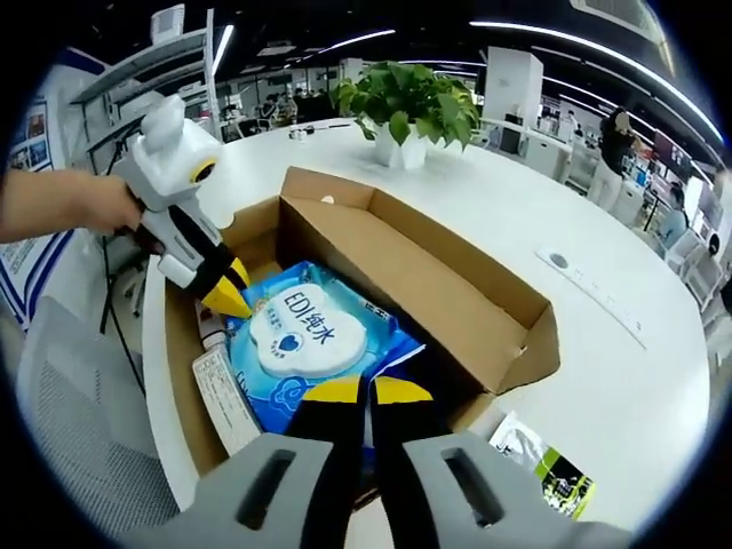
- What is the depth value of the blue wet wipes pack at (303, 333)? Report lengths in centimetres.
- 16.5 cm
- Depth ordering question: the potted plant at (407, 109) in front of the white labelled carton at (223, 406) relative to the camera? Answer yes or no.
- No
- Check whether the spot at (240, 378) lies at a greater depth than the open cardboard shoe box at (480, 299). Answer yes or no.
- No
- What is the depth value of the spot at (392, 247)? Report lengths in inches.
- 10.0 in
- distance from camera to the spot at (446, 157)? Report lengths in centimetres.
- 69.8 cm
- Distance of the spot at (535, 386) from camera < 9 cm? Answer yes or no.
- No
